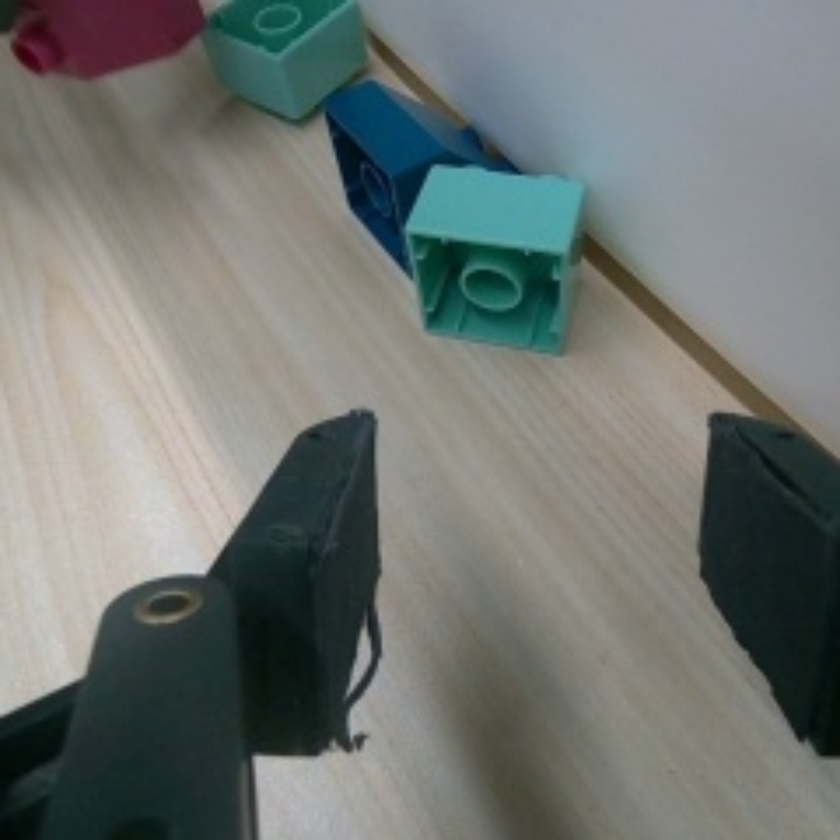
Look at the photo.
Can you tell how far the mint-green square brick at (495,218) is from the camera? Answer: 14.4 centimeters
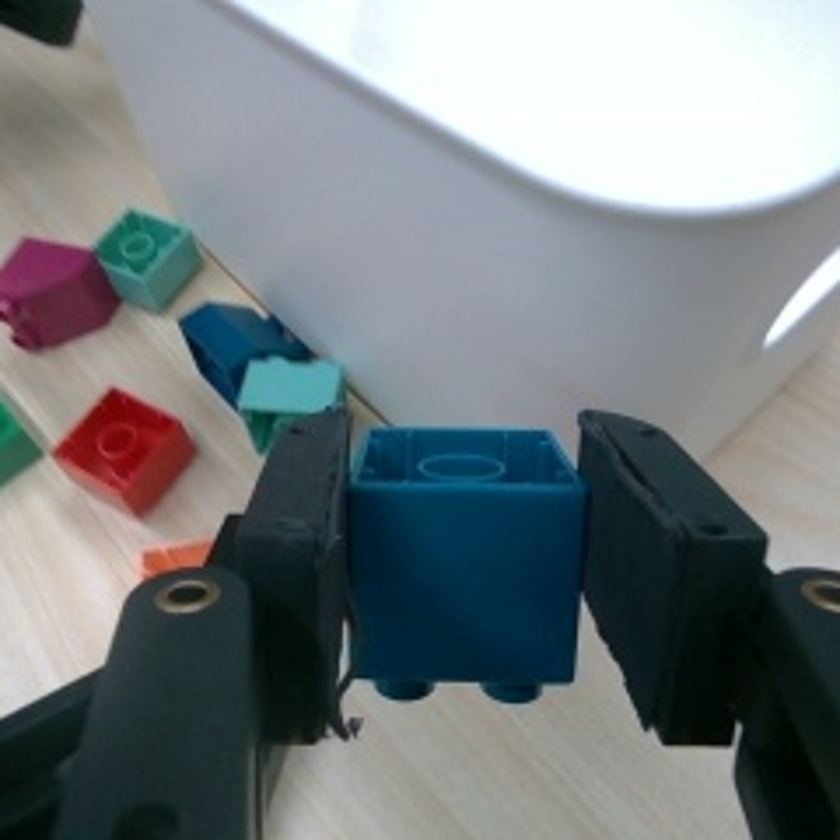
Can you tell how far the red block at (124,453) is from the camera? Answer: 24.9 centimeters
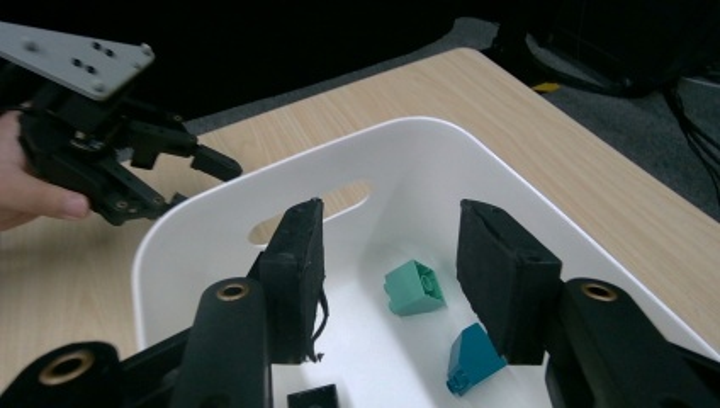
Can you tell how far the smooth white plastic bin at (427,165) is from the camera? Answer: 23.6 centimeters
